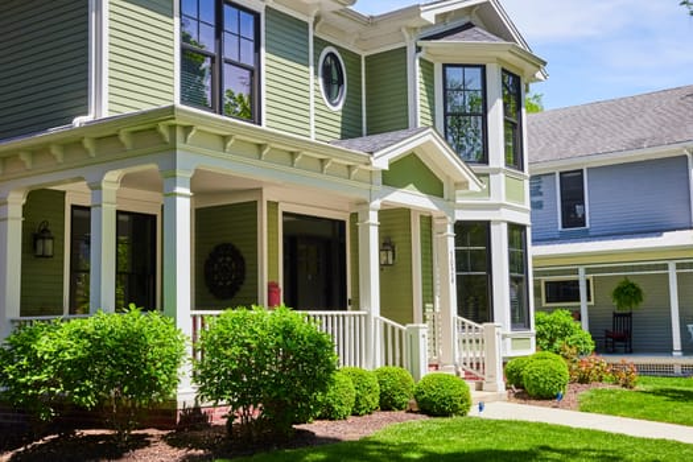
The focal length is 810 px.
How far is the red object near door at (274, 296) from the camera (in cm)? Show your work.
Edges: (273, 281), (273, 307)
Actual span ~ 40.8 cm
Apparent span = 307 - 281 = 26 px
Depth = focal length * actual span / apparent span = 810 * 40.8 / 26 = 1271.1 cm
